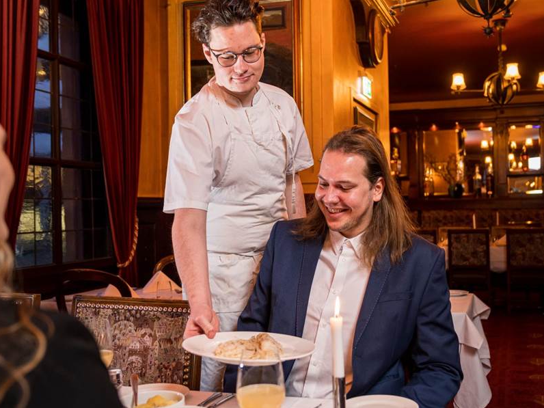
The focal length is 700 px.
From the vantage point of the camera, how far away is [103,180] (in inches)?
217

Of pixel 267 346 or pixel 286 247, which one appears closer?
pixel 267 346

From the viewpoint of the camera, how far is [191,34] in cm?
596

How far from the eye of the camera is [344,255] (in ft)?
7.44

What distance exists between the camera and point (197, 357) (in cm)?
219

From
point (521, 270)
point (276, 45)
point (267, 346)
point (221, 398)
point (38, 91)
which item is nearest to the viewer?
point (267, 346)

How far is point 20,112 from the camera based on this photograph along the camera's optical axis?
426 centimetres

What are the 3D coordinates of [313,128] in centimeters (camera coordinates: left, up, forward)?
(-34, 62, 579)

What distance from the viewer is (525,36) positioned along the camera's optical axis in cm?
949

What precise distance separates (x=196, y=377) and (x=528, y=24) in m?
8.06

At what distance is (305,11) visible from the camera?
18.9 ft

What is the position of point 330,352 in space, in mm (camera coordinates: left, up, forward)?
(-174, -444, 2103)

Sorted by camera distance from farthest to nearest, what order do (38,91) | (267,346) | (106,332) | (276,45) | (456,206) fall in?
(456,206), (276,45), (38,91), (106,332), (267,346)

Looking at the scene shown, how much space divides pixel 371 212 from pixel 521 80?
430 inches

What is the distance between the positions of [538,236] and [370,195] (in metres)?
6.45

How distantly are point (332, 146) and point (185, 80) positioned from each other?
3.85 m

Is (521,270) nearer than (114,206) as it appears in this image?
No

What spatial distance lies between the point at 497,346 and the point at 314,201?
15.9ft

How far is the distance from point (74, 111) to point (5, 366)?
4.78 meters

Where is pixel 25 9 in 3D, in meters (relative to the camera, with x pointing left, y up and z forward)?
(1.50, 1.19, 4.28)

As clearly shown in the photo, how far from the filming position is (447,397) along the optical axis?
6.39 ft

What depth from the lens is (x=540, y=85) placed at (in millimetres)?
9454

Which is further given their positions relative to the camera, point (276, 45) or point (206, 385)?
point (276, 45)
